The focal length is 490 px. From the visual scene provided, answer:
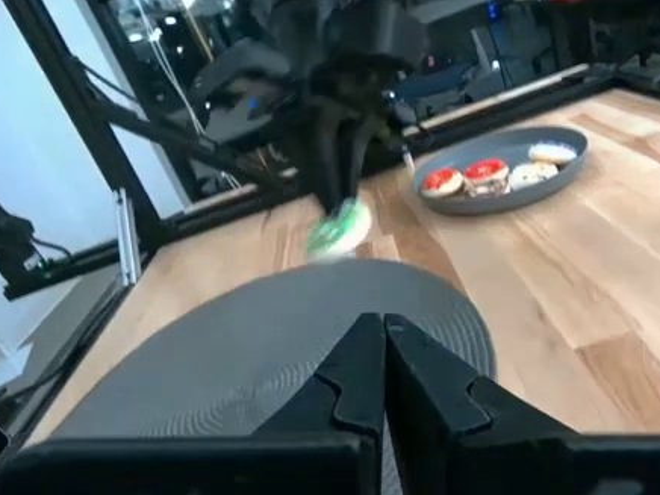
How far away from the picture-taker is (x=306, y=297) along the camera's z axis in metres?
0.470

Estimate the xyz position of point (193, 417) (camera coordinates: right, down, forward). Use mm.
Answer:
(-103, 128, 371)

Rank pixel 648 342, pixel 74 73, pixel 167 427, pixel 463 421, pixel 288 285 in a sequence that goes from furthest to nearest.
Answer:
pixel 74 73, pixel 288 285, pixel 167 427, pixel 648 342, pixel 463 421

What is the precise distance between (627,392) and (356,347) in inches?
9.47

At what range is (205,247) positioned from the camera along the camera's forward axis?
70.6 centimetres

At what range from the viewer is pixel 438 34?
110.7cm

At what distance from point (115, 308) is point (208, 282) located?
5.17 inches

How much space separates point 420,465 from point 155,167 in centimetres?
312.6

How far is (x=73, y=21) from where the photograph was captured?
11.019 ft

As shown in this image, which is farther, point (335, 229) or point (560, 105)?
point (560, 105)

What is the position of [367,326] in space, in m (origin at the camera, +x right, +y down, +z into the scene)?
(0.007, 0.015, 0.096)

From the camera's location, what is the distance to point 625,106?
2.018 ft

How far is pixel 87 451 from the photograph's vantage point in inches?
1.38

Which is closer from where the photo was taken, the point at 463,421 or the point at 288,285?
the point at 463,421

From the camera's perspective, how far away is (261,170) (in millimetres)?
764

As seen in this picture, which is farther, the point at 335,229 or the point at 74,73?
the point at 74,73

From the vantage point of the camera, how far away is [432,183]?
1.857 feet

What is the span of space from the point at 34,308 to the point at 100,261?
2.587 m

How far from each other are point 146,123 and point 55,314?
2.821 meters

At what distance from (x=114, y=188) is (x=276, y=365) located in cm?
48.3

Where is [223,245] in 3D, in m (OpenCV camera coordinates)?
(-0.148, -0.002, 0.686)

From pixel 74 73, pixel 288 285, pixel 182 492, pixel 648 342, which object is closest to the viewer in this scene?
pixel 182 492

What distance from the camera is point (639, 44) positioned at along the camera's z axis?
10.197ft
